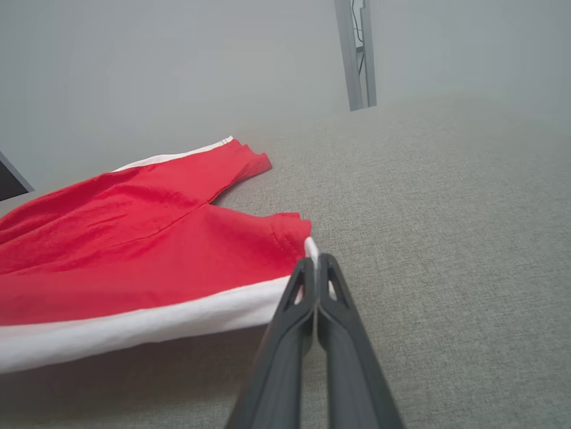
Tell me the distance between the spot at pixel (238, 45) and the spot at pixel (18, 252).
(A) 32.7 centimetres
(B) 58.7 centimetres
(B)
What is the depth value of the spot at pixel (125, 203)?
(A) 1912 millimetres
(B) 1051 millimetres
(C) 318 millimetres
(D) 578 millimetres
(C)
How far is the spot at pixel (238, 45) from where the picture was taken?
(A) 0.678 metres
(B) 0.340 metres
(A)
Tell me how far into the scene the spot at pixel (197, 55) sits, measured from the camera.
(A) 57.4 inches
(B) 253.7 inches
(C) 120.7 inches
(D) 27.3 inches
(D)
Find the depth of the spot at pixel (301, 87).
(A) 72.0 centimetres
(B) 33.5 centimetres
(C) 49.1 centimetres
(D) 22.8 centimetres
(A)
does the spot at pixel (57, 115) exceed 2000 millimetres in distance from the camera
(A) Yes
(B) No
(B)
